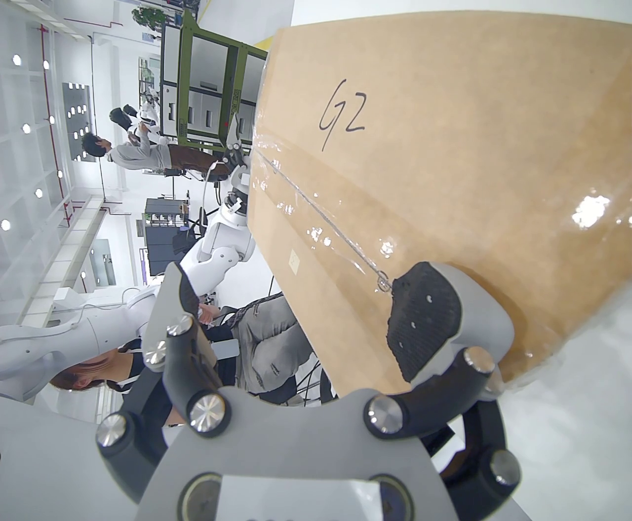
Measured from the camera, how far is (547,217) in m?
0.066

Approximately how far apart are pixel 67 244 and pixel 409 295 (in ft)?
23.113

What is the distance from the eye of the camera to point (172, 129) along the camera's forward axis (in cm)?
159.8

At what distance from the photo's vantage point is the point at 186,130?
1.508m

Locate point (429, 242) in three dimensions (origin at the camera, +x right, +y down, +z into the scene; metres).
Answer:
(0.053, -0.004, 0.101)

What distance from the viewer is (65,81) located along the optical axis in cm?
425.5

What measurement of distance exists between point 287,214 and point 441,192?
148 mm

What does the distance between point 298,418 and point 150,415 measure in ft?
0.151

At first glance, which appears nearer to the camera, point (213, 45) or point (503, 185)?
point (503, 185)

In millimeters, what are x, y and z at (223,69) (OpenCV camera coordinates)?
(-551, -1201, 1474)

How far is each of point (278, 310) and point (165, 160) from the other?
7.387 feet

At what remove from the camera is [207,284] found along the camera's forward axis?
0.486 meters

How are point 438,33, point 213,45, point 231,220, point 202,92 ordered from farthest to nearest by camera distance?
point 202,92 > point 213,45 > point 231,220 > point 438,33

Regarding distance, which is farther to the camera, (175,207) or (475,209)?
(175,207)

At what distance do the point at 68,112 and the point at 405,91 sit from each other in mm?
7331

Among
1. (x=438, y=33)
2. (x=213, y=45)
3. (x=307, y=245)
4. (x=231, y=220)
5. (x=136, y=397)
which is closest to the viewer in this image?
(x=136, y=397)

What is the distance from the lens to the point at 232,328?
1066 mm

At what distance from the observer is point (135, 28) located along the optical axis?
13.288 feet

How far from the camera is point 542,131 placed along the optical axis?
6.5cm

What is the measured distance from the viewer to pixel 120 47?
4196mm

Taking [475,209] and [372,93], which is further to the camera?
[372,93]

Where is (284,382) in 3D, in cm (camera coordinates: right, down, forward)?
(-9.5, 52.0, 93.0)

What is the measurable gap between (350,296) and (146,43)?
667.6cm
